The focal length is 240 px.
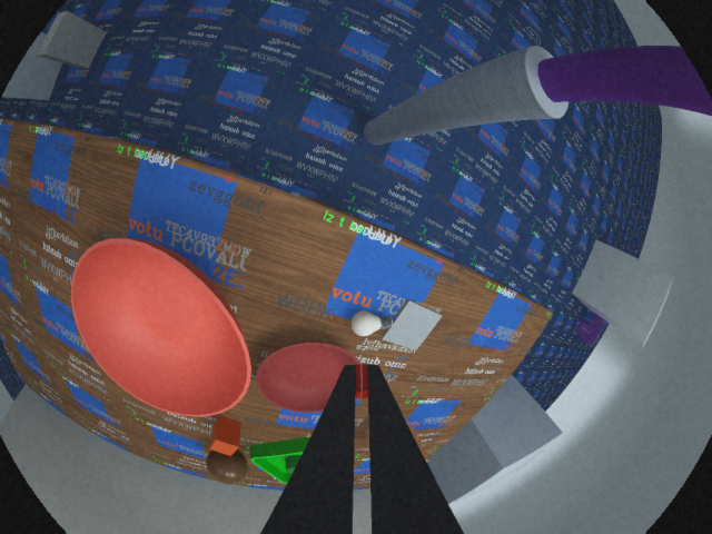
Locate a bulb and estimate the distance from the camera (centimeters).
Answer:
(369, 323), 20.8 centimeters

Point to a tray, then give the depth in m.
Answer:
(274, 451), 0.274 m

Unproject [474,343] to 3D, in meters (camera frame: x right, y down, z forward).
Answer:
(0.158, 0.102, 0.289)

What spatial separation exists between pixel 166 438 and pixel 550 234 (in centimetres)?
177.1

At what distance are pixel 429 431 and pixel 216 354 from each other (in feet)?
1.287

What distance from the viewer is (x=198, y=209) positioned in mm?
159

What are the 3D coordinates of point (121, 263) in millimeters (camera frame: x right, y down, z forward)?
(-193, -3, 136)

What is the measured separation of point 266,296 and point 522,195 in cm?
123.5

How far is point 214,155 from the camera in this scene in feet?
2.129

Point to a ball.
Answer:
(227, 466)

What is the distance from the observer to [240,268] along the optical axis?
0.607 feet

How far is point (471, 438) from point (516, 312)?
2.740 ft

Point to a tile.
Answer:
(412, 325)

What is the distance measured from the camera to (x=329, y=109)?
680 millimetres

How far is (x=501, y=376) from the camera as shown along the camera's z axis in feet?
1.164

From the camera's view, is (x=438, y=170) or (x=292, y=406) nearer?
(x=292, y=406)

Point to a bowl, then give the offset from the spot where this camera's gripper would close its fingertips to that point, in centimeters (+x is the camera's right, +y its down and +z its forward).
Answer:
(303,375), offset (-5.9, 6.7, 12.7)

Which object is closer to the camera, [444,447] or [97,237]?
[97,237]

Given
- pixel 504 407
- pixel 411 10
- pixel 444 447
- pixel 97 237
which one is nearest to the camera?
pixel 97 237

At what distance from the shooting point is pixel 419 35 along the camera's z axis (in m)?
0.605

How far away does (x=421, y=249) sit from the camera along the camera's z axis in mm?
215

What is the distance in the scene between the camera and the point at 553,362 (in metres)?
1.860

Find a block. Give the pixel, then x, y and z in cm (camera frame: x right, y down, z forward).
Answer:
(225, 435), at (-16.3, 21.0, 22.4)
